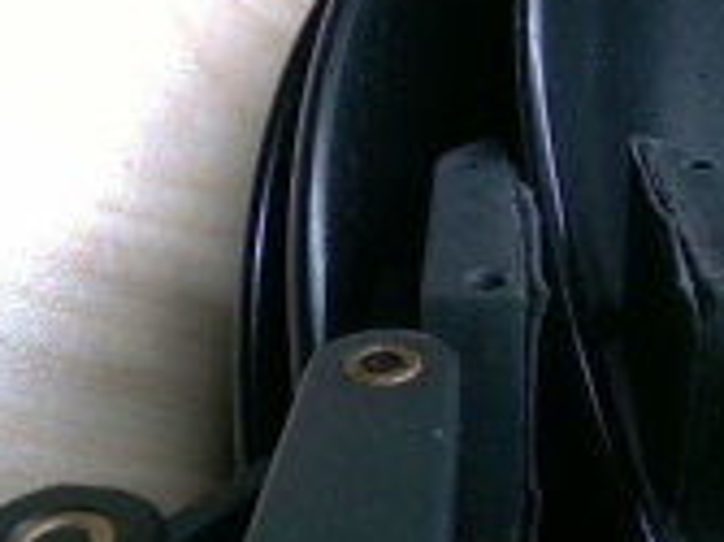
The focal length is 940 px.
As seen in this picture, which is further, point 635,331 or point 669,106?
point 669,106

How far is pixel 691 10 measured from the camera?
16.0cm

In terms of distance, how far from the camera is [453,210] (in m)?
0.087

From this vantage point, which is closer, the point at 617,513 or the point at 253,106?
the point at 617,513

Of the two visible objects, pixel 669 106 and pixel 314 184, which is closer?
pixel 314 184

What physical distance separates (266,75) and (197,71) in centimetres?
1.1

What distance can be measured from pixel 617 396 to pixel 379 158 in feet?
0.111

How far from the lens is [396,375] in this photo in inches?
2.69

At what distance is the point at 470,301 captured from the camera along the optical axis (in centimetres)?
7.3

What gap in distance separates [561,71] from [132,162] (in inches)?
2.24

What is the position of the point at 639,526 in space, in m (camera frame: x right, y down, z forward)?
(0.025, 0.023, 0.083)

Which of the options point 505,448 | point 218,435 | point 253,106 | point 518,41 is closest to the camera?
point 505,448

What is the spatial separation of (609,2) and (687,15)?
0.030 m

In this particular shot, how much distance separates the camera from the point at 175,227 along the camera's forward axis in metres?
0.127

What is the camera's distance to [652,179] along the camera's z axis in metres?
0.089

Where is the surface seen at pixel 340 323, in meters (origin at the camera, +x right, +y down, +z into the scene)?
(-0.002, 0.005, 0.088)

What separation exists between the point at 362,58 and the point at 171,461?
0.052 metres

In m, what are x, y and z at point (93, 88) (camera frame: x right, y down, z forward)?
(-0.035, -0.024, 0.127)

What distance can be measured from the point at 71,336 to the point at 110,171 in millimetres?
22

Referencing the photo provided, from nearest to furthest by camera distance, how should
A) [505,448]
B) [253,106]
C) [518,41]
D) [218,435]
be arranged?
[505,448]
[518,41]
[218,435]
[253,106]

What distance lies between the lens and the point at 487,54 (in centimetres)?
11.5

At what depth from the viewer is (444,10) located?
11.0cm

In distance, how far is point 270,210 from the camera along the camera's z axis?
98mm
